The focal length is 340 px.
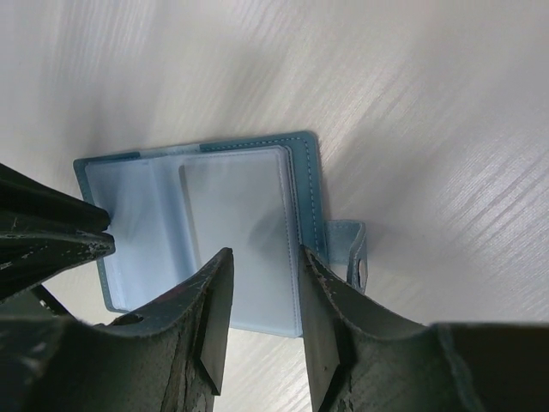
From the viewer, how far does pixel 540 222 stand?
0.118 meters

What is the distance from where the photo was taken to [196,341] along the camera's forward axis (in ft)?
0.244

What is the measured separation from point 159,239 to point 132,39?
0.345ft

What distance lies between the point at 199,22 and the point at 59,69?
4.05 inches

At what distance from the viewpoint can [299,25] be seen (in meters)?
0.133

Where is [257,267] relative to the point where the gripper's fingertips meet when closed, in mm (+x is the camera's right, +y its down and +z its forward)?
(-5, 9, 18)

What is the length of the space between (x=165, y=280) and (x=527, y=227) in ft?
0.580

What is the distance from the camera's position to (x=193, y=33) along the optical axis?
0.153 metres

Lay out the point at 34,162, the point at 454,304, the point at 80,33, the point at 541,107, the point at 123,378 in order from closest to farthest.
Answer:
the point at 123,378, the point at 541,107, the point at 454,304, the point at 80,33, the point at 34,162

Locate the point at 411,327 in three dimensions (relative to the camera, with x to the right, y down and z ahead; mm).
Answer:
(28, 24, 68)

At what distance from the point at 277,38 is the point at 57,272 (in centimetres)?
16.6

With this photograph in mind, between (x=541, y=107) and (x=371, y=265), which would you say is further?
(x=371, y=265)

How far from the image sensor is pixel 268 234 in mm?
160

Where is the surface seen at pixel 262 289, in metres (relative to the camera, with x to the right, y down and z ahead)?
(-0.006, 0.041, 0.170)

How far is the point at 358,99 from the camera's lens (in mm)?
132

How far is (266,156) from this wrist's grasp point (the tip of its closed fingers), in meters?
0.044

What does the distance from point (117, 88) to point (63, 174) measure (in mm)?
80

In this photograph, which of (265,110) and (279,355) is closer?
(265,110)

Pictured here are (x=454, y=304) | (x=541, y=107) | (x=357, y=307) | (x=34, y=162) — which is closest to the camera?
(x=357, y=307)

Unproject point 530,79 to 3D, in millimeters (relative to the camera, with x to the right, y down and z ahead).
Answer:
(83, -42, 108)

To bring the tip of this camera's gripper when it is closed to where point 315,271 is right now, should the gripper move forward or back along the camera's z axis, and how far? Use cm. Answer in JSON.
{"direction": "back", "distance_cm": 3.7}

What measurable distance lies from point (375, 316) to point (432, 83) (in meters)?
0.088

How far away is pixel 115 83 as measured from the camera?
7.12 inches

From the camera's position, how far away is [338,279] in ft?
0.347

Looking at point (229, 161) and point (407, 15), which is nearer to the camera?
point (407, 15)

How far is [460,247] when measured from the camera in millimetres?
132

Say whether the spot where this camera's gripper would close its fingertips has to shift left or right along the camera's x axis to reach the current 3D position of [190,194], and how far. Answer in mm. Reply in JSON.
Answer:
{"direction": "left", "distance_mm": 39}
